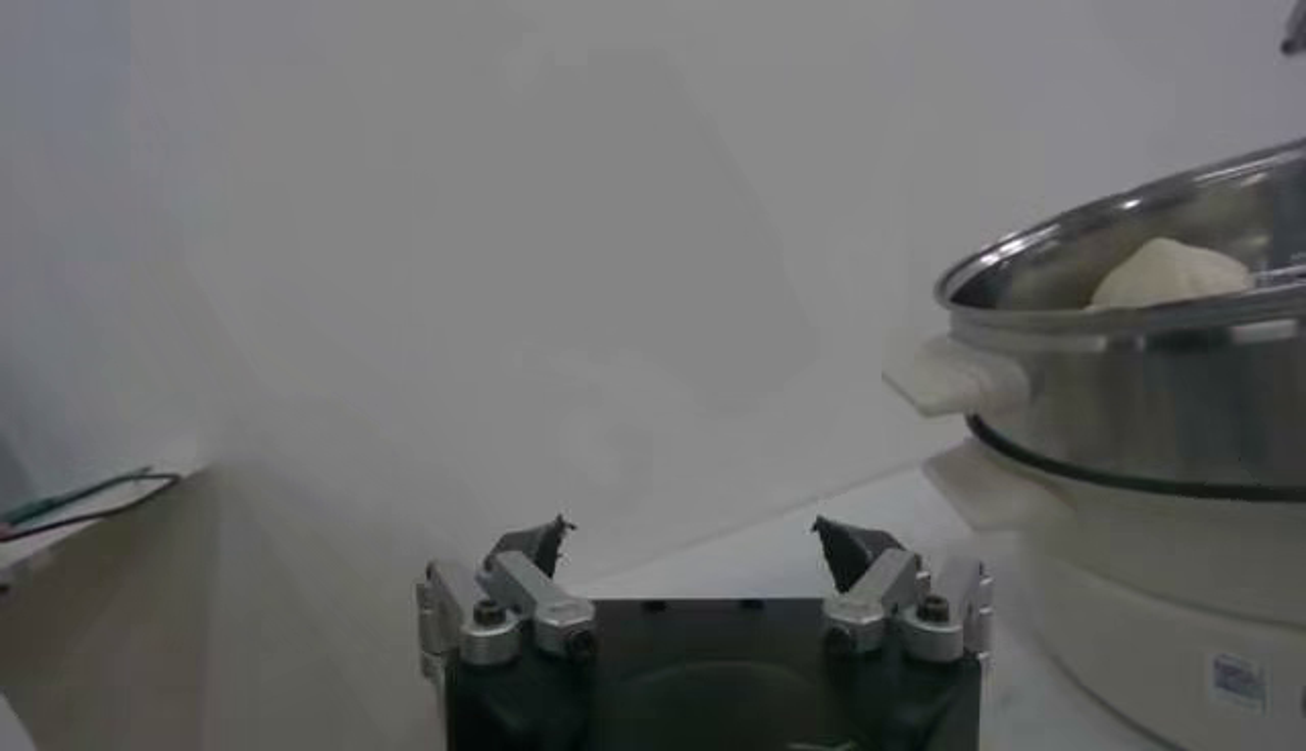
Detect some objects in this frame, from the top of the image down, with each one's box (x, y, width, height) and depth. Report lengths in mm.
1. white steamed bun: [1090, 239, 163, 69]; 359 mm
2. black cable: [0, 465, 153, 62]; 596 mm

